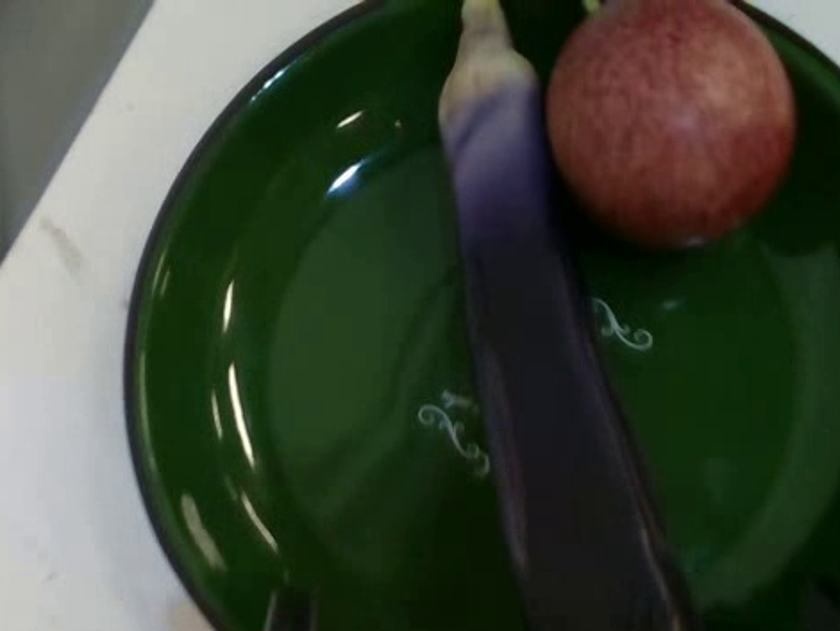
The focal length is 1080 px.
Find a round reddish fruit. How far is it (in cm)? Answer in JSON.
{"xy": [669, 111], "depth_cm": 27.2}
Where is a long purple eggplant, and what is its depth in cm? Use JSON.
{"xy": [558, 483], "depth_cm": 27.4}
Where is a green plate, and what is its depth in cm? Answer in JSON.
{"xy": [297, 358], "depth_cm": 33.8}
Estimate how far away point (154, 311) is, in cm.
31.9
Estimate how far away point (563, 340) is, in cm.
28.5
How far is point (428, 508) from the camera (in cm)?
32.3
